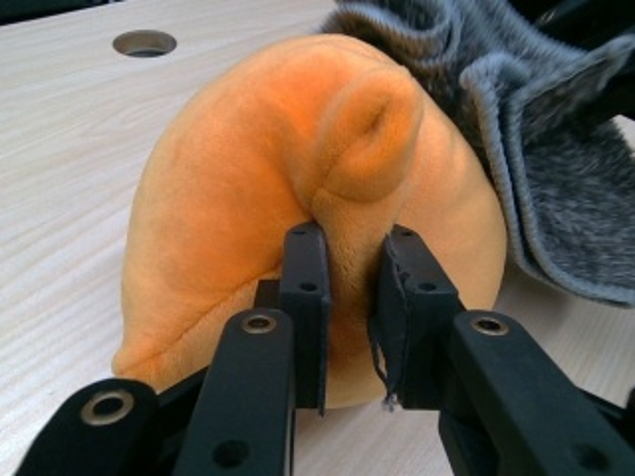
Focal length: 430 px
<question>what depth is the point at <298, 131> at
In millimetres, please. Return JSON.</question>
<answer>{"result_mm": 94}</answer>
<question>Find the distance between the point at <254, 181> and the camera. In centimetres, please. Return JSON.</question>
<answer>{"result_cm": 9.9}</answer>
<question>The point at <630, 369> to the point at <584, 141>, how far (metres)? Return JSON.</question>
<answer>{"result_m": 0.118}</answer>
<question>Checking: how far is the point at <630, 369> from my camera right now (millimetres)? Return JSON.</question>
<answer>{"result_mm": 200}</answer>
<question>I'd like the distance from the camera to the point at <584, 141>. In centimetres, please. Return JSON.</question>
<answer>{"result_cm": 15.3}</answer>
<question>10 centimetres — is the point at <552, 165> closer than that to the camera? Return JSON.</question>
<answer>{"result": false}</answer>
